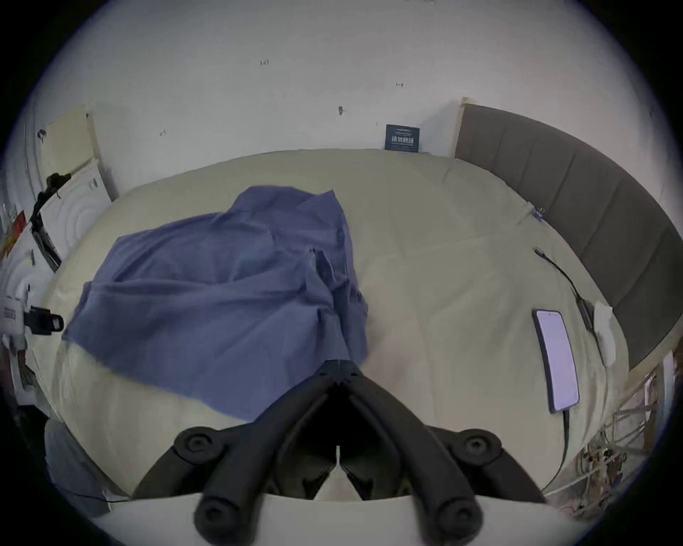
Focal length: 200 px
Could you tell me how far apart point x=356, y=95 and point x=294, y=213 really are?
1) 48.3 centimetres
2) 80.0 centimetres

2) 80.0 centimetres

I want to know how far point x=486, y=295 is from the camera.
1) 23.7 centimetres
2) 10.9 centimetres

1) 23.7 centimetres

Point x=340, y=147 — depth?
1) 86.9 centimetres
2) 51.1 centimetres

1) 86.9 centimetres

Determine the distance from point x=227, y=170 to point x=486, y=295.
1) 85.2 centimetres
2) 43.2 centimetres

1) 85.2 centimetres

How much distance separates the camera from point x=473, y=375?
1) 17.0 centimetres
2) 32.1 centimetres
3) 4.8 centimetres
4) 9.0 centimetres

1) 17.0 centimetres

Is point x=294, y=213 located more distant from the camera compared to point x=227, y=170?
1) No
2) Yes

1) No

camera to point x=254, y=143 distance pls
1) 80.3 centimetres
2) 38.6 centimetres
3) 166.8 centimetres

1) 80.3 centimetres

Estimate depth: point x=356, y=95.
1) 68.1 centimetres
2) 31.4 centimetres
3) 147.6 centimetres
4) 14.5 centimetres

1) 68.1 centimetres

